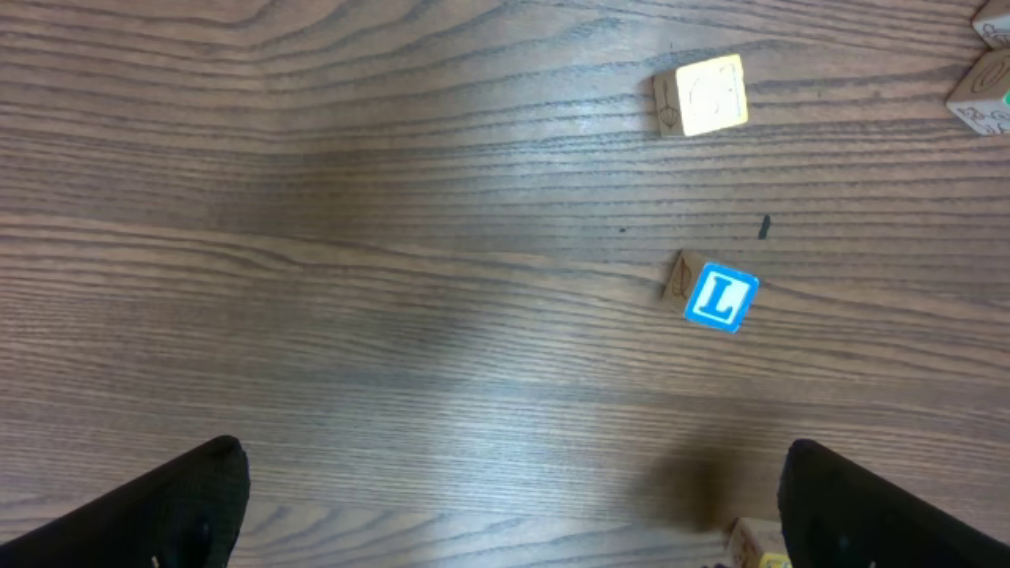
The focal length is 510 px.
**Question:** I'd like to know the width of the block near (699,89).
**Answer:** 39 millimeters

